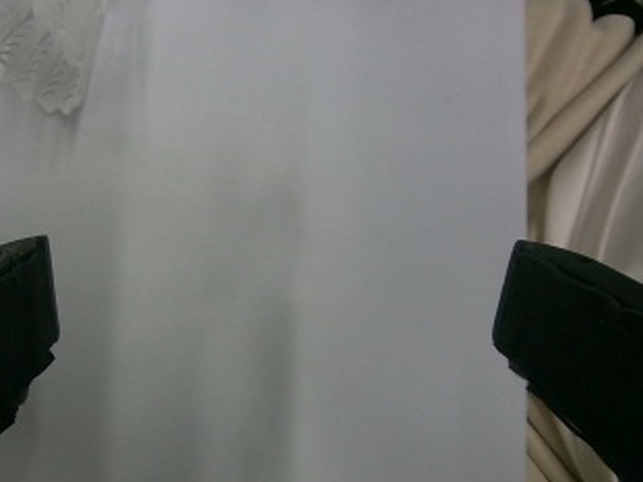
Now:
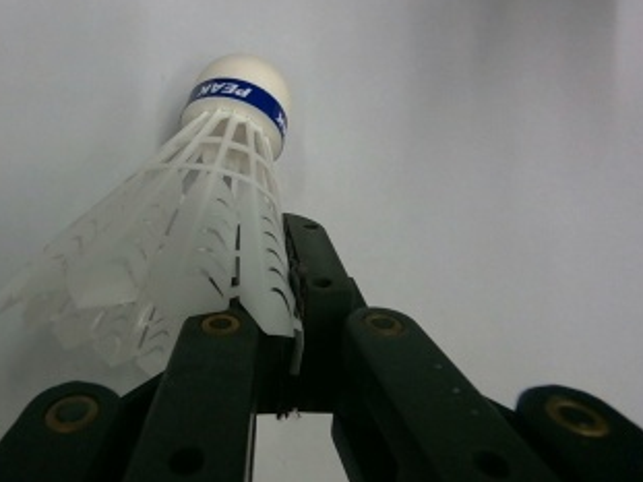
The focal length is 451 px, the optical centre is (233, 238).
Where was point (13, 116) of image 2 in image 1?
out of view
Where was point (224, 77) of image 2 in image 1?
out of view
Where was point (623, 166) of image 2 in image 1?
[408, 13]
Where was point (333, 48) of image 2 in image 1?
out of view
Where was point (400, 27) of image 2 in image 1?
out of view
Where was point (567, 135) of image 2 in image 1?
out of view
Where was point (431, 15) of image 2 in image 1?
out of view
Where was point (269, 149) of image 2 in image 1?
out of view
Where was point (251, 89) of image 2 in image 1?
out of view
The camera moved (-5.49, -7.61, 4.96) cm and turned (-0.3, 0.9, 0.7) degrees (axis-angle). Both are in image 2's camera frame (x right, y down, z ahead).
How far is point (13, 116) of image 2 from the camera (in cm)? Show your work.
In image 1: out of view, so can't triangulate
Depth by eye ≈ 12.8 cm
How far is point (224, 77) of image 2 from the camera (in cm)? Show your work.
In image 1: out of view, so can't triangulate
Depth by eye ≈ 9.7 cm
